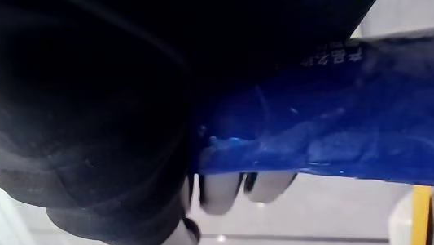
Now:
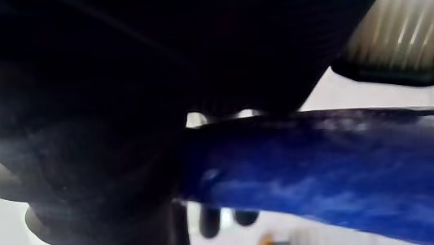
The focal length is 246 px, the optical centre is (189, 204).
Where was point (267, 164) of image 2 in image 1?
moved
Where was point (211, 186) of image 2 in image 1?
moved
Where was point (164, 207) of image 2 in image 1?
on the gripper
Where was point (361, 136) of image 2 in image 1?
moved
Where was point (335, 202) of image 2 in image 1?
moved
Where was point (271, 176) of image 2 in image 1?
moved
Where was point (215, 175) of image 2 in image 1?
moved
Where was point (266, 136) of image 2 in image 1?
moved
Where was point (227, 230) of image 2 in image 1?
hidden
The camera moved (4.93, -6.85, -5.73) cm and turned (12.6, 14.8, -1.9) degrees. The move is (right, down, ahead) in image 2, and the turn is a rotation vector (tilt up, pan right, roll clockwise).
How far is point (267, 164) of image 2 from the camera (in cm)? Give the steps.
Match in image 1: it moved, so can't triangulate
Depth ≈ 8.0 cm
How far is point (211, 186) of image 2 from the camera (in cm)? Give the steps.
Match in image 1: it moved, so can't triangulate
Depth ≈ 8.6 cm
